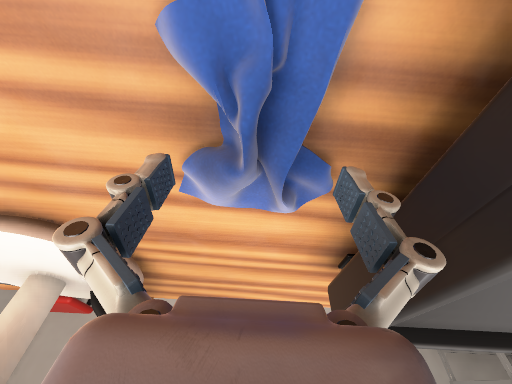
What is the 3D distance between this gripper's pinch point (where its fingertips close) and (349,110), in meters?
0.074

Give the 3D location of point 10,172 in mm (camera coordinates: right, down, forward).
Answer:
(-222, -18, 194)

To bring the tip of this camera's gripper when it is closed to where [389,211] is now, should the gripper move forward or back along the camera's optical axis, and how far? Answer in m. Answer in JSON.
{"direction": "back", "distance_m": 0.036}

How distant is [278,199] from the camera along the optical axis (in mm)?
166

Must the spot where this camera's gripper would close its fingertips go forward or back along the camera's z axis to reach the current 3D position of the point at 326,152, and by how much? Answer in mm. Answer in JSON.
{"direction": "forward", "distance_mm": 26}

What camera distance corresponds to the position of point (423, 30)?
0.108 m

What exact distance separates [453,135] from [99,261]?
216mm

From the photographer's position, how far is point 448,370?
1680mm

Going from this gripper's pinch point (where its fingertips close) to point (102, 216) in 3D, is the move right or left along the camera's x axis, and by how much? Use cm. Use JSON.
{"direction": "left", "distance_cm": 6.4}

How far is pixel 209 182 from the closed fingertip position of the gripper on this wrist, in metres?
0.041

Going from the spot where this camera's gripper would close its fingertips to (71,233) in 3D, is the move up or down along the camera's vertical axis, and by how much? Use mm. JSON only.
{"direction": "down", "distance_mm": 27}

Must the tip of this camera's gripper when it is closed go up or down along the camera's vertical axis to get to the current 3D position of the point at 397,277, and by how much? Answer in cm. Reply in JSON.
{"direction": "down", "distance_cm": 4.1}

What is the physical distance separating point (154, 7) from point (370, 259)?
0.158m

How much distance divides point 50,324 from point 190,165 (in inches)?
116.10

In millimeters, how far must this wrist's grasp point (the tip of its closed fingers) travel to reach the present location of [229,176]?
18

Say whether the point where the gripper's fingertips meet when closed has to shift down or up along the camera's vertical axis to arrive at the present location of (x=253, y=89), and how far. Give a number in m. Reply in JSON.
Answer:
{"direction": "up", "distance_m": 0.040}

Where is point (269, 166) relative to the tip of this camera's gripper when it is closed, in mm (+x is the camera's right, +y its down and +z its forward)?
(10, -6, 9)

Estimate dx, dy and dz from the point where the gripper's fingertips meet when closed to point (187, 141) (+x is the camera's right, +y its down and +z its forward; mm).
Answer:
(-52, -27, 23)

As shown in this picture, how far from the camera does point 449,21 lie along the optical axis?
105 millimetres

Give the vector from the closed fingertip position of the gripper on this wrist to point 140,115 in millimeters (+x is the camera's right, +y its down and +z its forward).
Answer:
(-79, -41, 8)
